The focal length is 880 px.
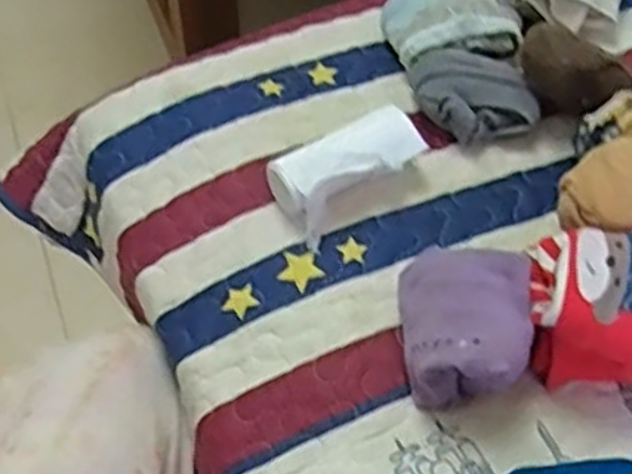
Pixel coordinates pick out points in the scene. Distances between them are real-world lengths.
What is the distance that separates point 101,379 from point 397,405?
17.9cm

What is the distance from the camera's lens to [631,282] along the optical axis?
0.430 meters

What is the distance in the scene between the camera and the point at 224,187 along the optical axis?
0.555 meters

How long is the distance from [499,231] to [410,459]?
15.4 cm

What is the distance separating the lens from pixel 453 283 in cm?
45.0

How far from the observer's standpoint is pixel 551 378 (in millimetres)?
454

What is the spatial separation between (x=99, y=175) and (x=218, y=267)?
0.422 ft

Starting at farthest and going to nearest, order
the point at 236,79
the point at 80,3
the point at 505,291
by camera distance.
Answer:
the point at 80,3 > the point at 236,79 > the point at 505,291

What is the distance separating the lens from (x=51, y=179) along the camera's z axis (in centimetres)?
64.3

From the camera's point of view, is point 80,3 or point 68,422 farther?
point 80,3

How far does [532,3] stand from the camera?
604 millimetres

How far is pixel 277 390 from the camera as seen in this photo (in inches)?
18.94

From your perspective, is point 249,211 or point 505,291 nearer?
point 505,291

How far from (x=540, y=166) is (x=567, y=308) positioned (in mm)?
157

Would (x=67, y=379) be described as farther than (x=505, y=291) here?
Yes

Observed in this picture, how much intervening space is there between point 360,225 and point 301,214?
0.120 ft

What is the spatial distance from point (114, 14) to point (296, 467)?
4.053ft

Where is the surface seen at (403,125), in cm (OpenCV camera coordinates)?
(5.3, -6.8, 53.9)

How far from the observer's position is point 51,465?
48.1 centimetres

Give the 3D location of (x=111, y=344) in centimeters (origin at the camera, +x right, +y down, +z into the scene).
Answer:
(-12.5, 6.6, 54.6)

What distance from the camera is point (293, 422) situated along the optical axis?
0.471 m

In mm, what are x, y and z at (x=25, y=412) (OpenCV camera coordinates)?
(-167, 101, 512)

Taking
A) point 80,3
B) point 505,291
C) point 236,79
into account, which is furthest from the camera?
point 80,3
